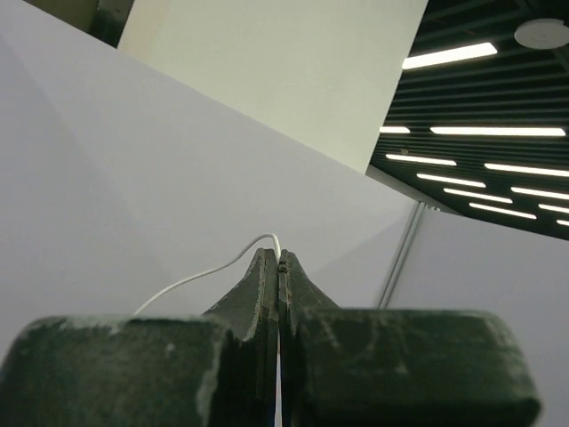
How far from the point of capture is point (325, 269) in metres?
1.005

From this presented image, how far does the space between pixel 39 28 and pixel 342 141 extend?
2.613 feet

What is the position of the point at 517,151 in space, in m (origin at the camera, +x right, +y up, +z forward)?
(2.114, 0.579, 3.141)

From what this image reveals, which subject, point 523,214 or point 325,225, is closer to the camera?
point 325,225

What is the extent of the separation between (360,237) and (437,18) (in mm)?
1743

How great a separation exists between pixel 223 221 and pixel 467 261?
699 mm

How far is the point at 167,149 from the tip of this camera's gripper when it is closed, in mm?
648

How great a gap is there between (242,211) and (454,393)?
2.694 feet

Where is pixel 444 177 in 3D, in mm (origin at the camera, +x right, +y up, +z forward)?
(2037, 486, 4462)

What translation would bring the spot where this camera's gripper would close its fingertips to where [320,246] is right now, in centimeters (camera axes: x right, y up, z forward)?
(10.1, -6.9, 82.6)

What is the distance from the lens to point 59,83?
61.7cm

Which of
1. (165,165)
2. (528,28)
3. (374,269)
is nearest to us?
(165,165)

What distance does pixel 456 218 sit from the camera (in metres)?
1.056

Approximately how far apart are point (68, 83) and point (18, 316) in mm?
456

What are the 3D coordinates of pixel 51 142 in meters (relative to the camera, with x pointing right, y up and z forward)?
(-0.428, 0.133, 0.631)

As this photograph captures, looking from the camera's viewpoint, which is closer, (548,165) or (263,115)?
(263,115)

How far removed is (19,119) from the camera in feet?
1.979

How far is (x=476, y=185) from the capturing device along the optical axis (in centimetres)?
420.1

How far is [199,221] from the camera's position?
0.797 meters

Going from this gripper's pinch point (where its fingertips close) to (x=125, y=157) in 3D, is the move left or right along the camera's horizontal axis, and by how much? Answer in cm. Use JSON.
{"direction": "left", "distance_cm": 31.6}

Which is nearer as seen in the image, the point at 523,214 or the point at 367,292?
the point at 367,292

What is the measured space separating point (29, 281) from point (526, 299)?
43.53 inches

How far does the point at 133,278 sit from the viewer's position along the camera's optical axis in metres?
0.757

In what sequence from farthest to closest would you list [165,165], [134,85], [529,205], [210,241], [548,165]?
[529,205] > [548,165] > [210,241] > [165,165] > [134,85]

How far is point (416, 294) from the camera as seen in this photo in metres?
1.096

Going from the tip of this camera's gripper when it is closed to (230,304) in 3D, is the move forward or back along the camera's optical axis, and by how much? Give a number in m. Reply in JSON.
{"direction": "back", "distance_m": 0.063}

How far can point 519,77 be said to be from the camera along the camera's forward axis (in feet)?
7.388
